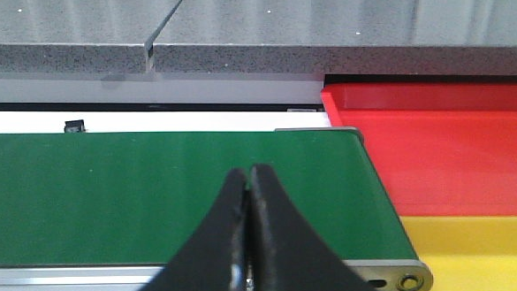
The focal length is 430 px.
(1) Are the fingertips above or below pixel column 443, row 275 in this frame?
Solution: above
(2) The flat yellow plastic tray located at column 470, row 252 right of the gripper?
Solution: yes
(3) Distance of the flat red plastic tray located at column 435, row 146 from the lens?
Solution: 48.9 centimeters
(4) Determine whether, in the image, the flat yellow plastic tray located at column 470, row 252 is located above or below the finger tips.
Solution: below
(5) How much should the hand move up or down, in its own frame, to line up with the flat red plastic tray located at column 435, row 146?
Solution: 16.8 centimeters down
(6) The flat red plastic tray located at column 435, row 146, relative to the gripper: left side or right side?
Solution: right
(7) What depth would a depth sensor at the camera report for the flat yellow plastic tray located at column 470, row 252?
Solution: 34.1 centimeters
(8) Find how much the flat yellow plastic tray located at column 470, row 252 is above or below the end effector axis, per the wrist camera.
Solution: 17.3 centimeters down
